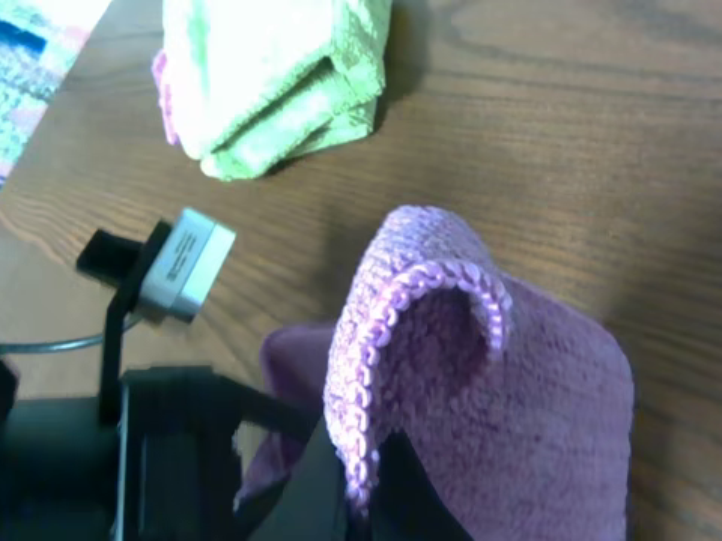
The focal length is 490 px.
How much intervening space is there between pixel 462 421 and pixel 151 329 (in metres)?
0.30

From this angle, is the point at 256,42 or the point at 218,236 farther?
the point at 256,42

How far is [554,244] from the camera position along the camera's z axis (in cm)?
21.4

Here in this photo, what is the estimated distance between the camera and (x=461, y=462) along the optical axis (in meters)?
0.11

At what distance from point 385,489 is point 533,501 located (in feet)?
0.24

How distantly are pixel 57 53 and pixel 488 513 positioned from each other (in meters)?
1.00

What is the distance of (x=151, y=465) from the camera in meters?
0.14

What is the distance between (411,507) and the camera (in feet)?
0.20

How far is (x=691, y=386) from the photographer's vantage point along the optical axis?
0.17m

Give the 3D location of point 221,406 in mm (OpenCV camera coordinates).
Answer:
(-49, 47, 169)

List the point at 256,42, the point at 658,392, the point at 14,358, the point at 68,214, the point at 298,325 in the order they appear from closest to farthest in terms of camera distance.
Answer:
the point at 658,392 → the point at 298,325 → the point at 256,42 → the point at 14,358 → the point at 68,214

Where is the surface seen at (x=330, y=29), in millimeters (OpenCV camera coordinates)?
(-17, -130, 260)

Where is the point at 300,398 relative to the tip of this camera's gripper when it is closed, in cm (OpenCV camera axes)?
(-2.8, 2.9, 14.5)

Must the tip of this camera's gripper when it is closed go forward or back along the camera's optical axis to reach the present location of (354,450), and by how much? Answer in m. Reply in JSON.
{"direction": "back", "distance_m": 0.020}

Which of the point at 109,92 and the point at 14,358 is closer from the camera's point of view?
the point at 14,358

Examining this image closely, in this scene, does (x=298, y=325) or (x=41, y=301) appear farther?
(x=41, y=301)

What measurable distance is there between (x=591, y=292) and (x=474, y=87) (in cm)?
13.3

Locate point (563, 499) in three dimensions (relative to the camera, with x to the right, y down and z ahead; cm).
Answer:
(5.3, 6.0, 12.8)

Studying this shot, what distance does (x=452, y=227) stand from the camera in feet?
0.34

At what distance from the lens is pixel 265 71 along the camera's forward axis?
0.920ft

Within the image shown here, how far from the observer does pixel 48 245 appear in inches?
19.45

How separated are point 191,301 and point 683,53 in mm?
231

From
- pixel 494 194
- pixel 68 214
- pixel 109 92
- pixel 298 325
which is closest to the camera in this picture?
pixel 494 194

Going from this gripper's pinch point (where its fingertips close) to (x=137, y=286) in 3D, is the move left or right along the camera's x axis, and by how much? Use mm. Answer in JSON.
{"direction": "left", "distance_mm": 78}

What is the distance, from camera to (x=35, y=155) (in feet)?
2.03

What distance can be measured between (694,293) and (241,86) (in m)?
0.26

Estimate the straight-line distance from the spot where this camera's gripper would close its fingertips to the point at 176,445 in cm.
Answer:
7.5
